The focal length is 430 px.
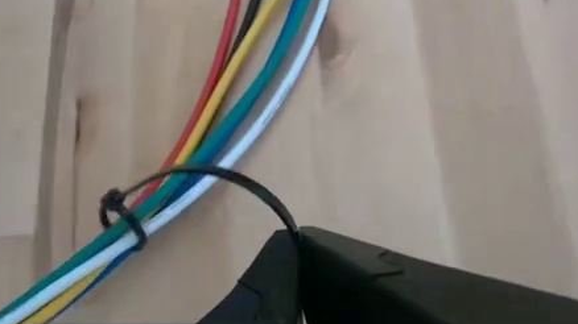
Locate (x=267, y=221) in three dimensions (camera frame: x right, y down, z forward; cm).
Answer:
(-0.9, 2.5, 17.7)

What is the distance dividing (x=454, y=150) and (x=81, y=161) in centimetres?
16.3

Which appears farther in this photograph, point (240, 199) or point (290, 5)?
point (290, 5)

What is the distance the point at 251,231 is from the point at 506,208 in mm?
101

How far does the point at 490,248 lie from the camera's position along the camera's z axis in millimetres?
170

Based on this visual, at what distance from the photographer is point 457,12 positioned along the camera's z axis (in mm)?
198

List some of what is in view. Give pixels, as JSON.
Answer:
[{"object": "cables", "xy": [227, 115]}, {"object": "ziptie", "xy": [215, 171]}]

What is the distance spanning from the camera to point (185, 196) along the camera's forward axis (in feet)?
0.579

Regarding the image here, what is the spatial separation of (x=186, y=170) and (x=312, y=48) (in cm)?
7.9

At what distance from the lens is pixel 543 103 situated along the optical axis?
0.184 meters

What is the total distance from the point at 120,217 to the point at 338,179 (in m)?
0.092

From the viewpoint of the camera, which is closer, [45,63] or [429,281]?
[429,281]

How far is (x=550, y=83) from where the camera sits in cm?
18.6

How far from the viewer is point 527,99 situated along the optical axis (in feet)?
0.607

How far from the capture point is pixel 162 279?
17.3 centimetres

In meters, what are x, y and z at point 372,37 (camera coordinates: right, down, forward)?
(0.037, -0.056, 0.197)

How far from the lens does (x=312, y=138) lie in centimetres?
18.6

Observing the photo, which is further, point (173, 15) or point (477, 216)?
point (173, 15)
